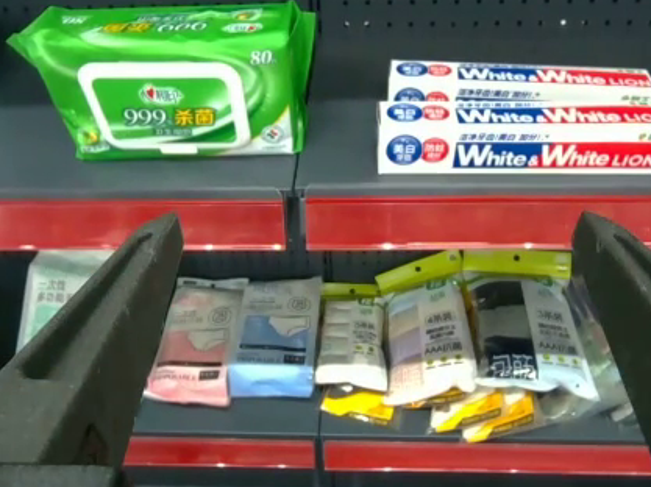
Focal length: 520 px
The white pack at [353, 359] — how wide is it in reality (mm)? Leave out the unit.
88
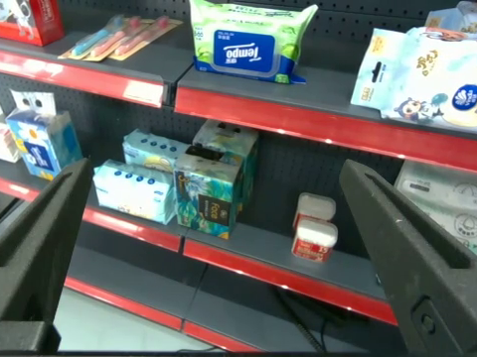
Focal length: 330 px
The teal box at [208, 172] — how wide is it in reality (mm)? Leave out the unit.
135
